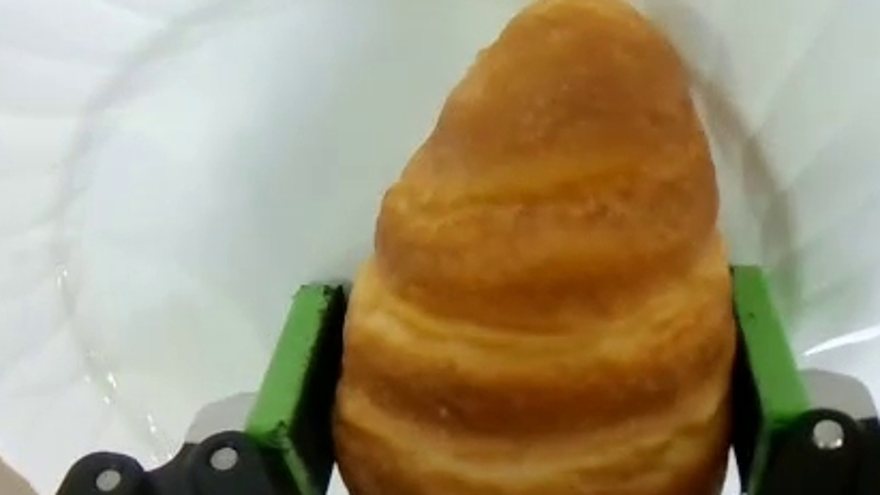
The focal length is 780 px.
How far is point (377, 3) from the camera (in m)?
0.115
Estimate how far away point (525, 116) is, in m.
0.099
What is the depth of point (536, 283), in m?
0.098
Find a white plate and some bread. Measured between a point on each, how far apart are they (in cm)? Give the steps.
White plate: at (193, 22), depth ≈ 11.5 cm
Bread: at (532, 418), depth ≈ 9.8 cm
Difference across the image ≈ 7.7 cm
Depth difference = 11.5 − 9.8 = 1.7 cm
Total distance = √(difference across the image² + depth difference²) = √(7.7² + 1.7²) = 7.9 cm
